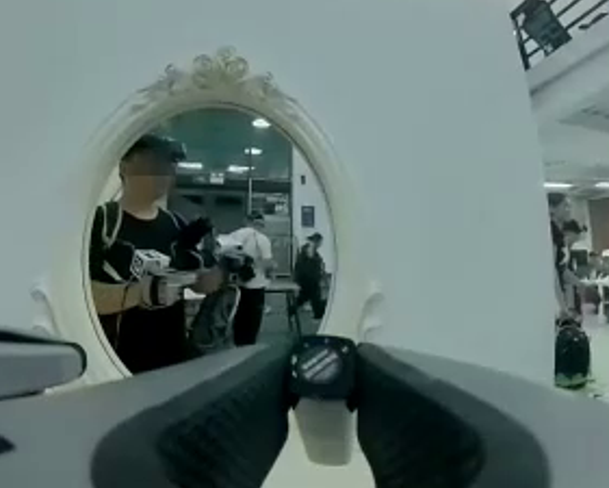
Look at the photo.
Input: Depth check: which is nearer the camera, pixel [46, 343] or the point at [321, 421]? Tell me briefly.
Output: The point at [321, 421] is closest.
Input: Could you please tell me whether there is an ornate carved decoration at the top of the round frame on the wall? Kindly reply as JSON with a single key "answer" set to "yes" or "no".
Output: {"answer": "yes"}
Input: Tell which is farther away: pixel [467, 259] or pixel [575, 72]. Tell me briefly.
Output: That's pixel [575, 72].
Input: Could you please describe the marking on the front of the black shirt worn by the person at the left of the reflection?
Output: A white cube-like graphic
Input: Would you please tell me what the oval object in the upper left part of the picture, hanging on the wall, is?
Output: A mirror
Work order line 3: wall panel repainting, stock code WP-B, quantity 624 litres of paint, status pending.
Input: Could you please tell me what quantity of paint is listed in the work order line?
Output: 624 litres
